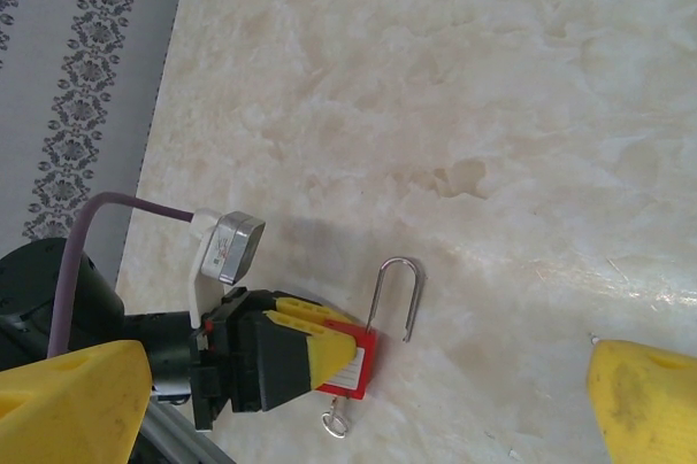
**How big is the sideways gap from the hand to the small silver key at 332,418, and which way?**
1.0 inches left, roughly.

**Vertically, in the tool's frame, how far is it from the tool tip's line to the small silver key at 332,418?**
You need 9.1 inches down.

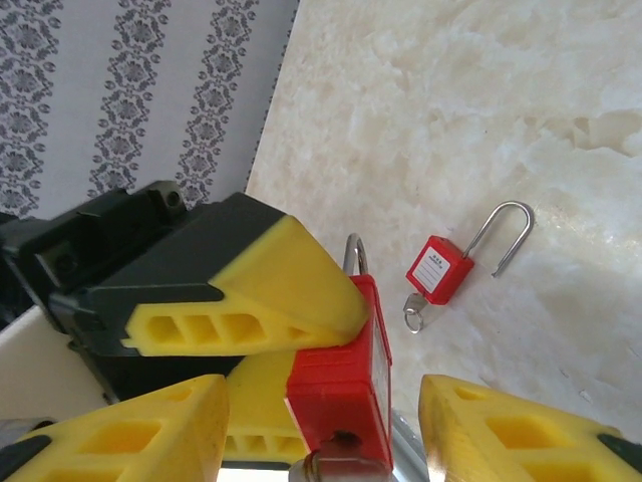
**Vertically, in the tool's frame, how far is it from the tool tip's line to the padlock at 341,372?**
You need 0.2 inches up.

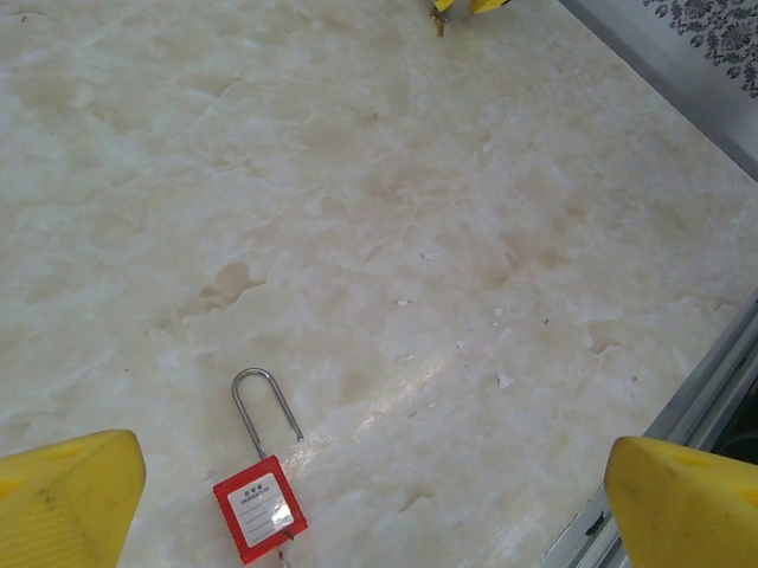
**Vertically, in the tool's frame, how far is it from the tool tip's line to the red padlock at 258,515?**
You need 6.0 inches down.

